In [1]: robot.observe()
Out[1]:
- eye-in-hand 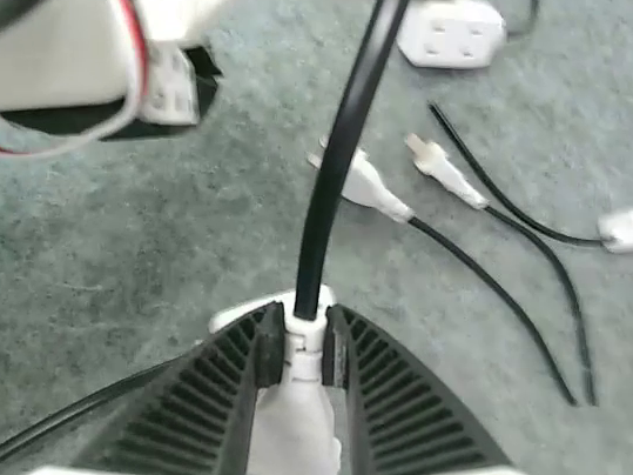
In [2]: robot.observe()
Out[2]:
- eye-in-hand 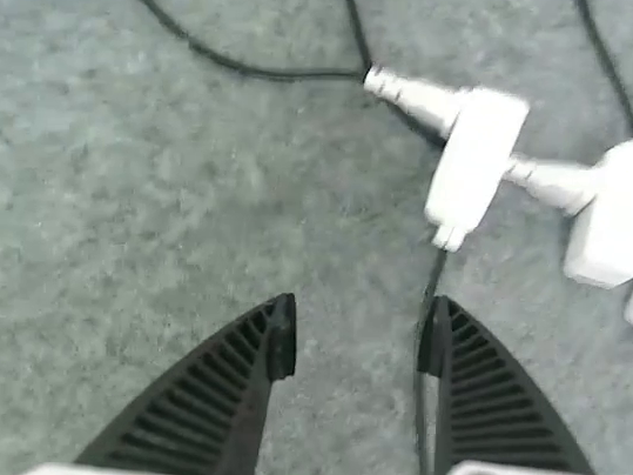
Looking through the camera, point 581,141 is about 220 millimeters away.
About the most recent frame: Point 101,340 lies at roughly 186 millimeters from the camera.
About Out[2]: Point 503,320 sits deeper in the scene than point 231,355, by 97 millimeters.
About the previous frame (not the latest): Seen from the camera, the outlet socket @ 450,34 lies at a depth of 258 millimeters.
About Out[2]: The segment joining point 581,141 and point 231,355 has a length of 181 millimeters.
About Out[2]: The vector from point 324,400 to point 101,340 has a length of 80 millimeters.
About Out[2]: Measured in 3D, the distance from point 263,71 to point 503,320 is 134 millimeters.
